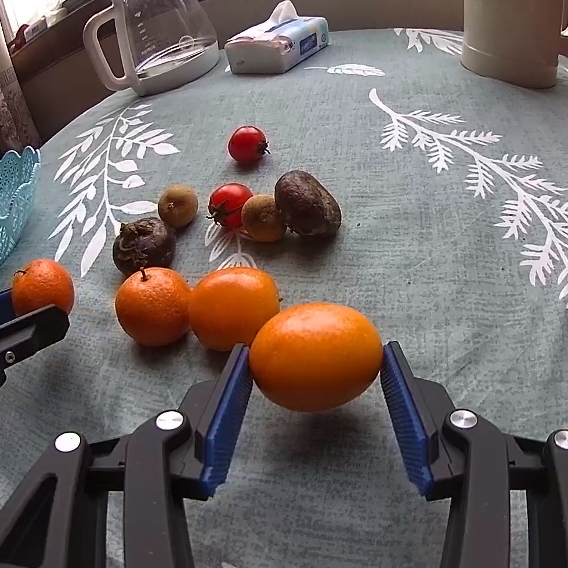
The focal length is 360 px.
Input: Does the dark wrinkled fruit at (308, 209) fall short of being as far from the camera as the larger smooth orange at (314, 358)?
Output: No.
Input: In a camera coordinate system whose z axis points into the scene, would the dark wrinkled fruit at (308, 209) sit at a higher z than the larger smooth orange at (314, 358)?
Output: Yes.
